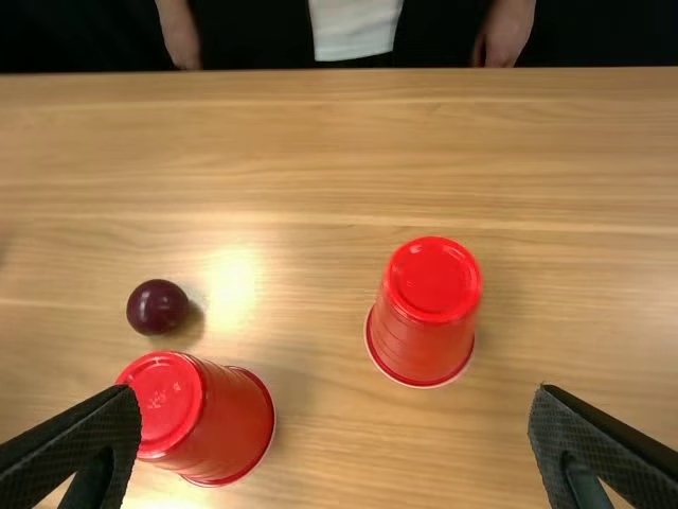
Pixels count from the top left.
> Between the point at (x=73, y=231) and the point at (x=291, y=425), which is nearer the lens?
point at (x=291, y=425)
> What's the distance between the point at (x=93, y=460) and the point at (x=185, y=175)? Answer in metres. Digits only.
0.443
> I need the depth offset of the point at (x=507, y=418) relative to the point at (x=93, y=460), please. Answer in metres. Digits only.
0.244
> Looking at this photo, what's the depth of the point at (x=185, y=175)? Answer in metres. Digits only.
0.484
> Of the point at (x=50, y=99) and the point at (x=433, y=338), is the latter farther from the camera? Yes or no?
No.
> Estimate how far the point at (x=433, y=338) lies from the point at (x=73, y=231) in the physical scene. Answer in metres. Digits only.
0.416
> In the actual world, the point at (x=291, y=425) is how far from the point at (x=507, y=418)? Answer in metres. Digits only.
0.174
